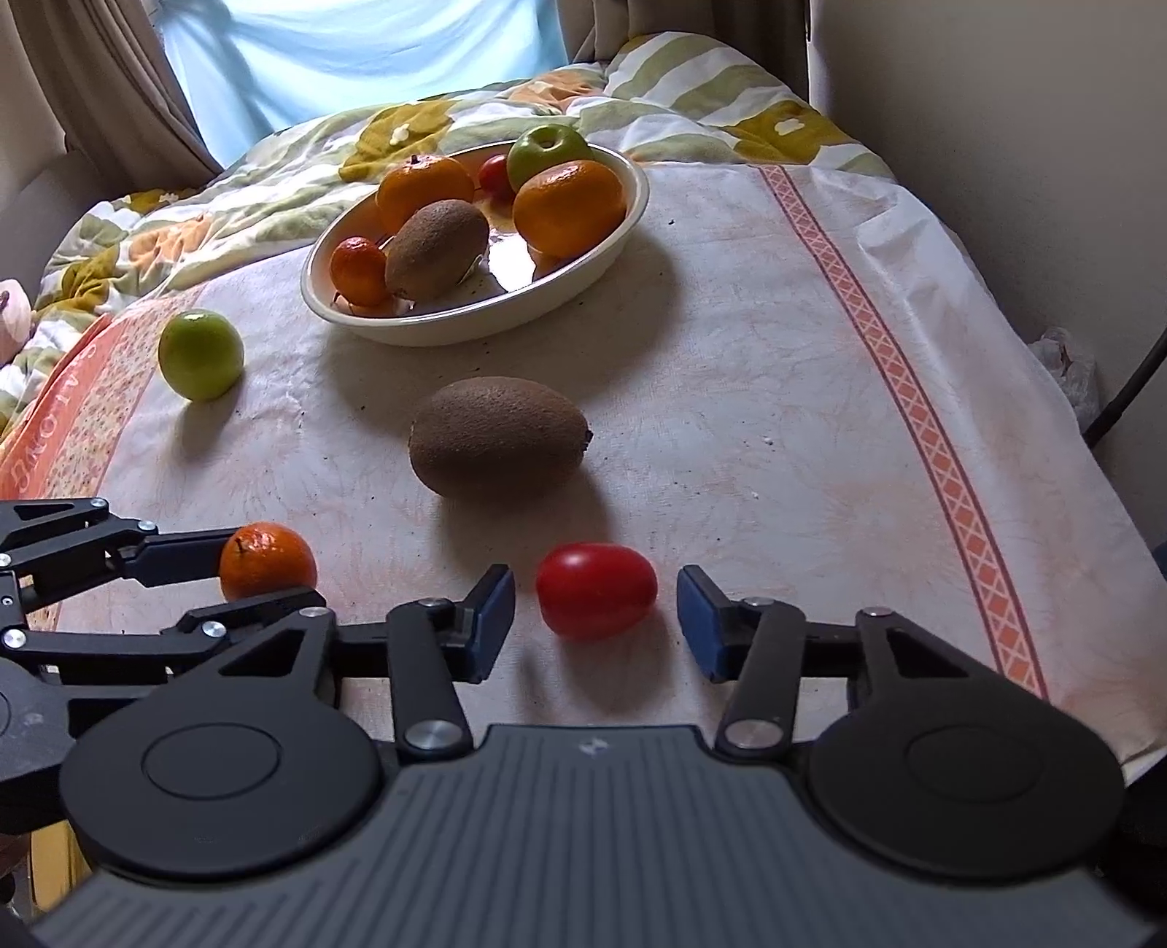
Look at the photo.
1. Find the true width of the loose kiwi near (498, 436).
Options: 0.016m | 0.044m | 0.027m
0.044m
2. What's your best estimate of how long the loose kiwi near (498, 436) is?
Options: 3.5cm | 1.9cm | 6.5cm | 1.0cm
6.5cm
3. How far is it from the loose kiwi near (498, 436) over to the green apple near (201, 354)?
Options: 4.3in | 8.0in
8.0in
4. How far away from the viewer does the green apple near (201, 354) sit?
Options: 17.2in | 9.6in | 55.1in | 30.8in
9.6in
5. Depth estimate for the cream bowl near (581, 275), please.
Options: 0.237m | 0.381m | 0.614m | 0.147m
0.237m
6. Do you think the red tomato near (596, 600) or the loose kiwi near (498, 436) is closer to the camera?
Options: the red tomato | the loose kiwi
the red tomato
